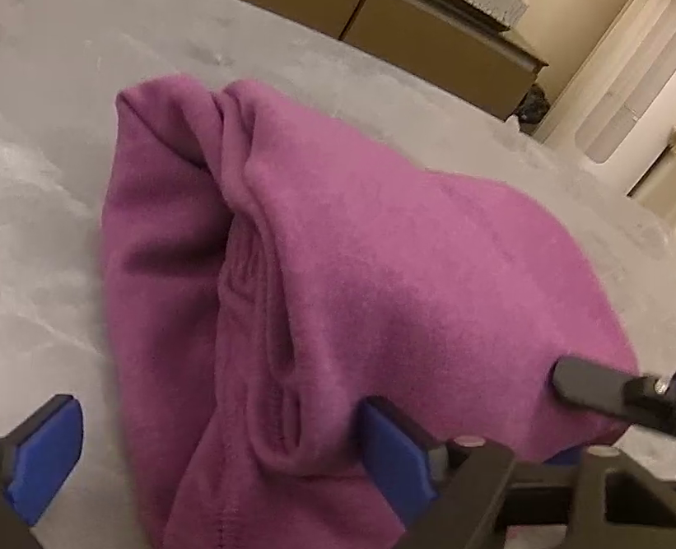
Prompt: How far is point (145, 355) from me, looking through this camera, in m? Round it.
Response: ~0.16 m.

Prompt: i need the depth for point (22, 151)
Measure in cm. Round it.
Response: ~22 cm.

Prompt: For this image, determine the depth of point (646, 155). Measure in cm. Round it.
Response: ~181 cm.

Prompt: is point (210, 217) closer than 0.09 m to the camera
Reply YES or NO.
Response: NO.

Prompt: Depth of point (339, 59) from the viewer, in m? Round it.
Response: ~0.50 m.

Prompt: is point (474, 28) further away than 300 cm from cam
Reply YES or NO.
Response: NO.

